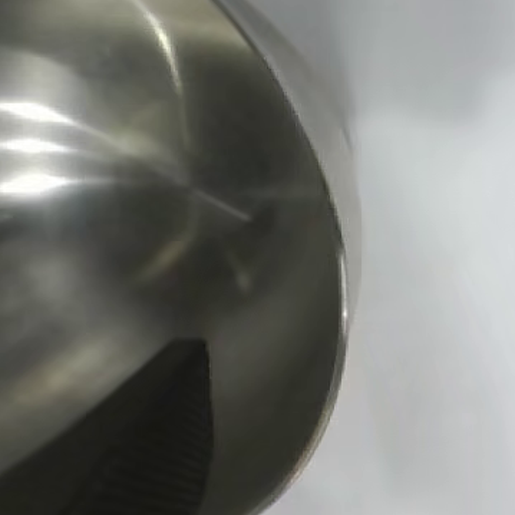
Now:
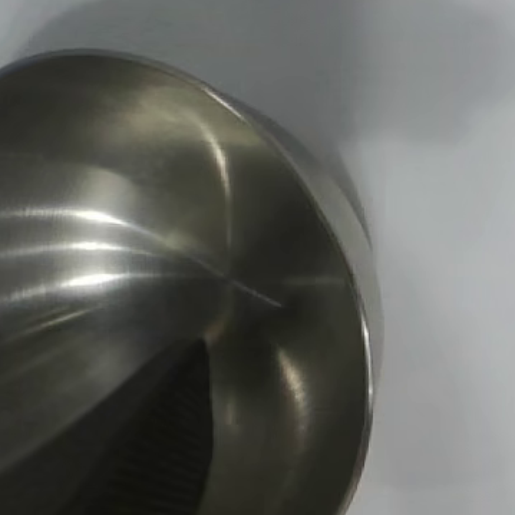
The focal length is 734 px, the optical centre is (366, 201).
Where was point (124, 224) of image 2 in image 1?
[68, 122]
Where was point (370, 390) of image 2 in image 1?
[345, 315]
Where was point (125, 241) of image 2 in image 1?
[71, 142]
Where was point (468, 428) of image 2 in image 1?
[456, 356]
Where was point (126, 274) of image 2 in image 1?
[74, 180]
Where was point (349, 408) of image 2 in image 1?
[323, 333]
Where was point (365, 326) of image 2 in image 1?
[336, 241]
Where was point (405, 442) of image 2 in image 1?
[385, 370]
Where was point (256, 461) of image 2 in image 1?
[220, 387]
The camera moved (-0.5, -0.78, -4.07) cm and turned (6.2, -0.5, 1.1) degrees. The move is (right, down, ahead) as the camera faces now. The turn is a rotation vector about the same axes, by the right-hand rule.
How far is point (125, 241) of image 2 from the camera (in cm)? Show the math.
Same point in image 1: (71, 142)
Lens distortion: small
With the camera's turn undone = (71, 142) rotated by (-6.2, 0.5, -1.1) degrees = (79, 227)
Disparity in x = 79 − 125 = -46 px
Pixels from centre = 79 − 366 = -287 px
Depth = (focal length × move right − pixels from centre × move ahead) / disparity = (734 × (-0.5) − (-287) × (-4.07)) / (-46) = (-367 − 1168.09) / (-46) = -1535.09 / (-46) = 33.4 cm
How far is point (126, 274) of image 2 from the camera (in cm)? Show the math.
Same point in image 1: (74, 180)
Lens distortion: small
With the camera's turn undone = (74, 180) rotated by (-6.2, 0.5, -1.1) degrees = (81, 265)
Disparity in x = 81 − 126 = -45 px
Pixels from centre = 81 − 366 = -285 px
Depth = (focal length × move right − pixels from centre × move ahead) / disparity = (734 × (-0.5) − (-285) × (-4.07)) / (-45) = (-367 − 1159.95) / (-45) = -1526.95 / (-45) = 33.9 cm
